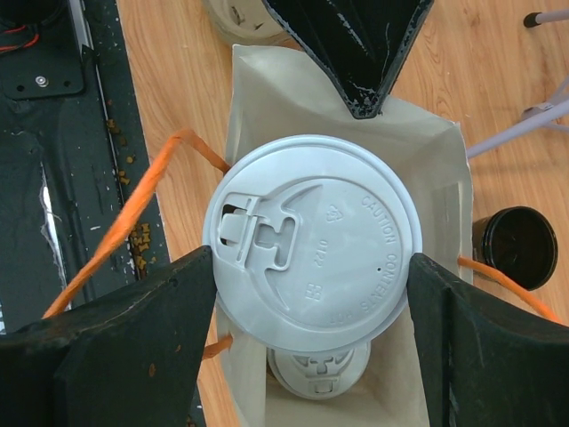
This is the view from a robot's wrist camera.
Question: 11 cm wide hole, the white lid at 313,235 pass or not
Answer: yes

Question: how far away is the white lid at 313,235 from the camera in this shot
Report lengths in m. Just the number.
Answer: 0.15

